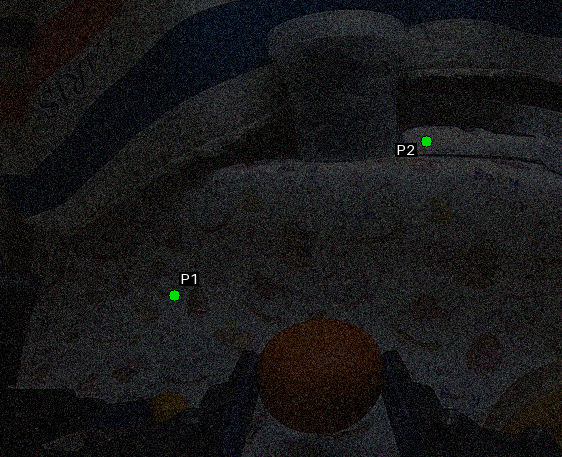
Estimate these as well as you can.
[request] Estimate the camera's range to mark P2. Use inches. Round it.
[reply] 8 inches.
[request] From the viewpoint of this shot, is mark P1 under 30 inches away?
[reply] Yes.
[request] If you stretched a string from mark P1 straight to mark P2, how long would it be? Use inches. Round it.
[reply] They're about 11 inches apart.
